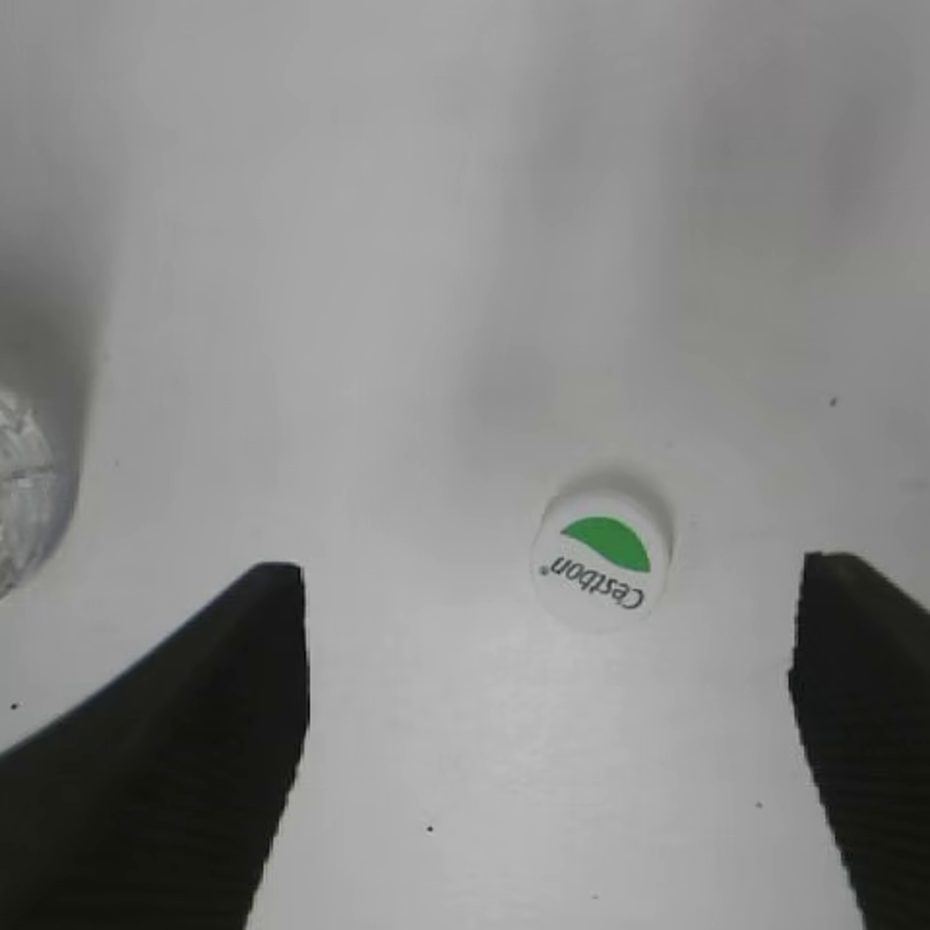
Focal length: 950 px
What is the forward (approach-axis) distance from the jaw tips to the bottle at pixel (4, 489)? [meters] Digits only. 0.085
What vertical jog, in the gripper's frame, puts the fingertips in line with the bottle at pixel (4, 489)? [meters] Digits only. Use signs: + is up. -0.023
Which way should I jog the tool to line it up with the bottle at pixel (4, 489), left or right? left
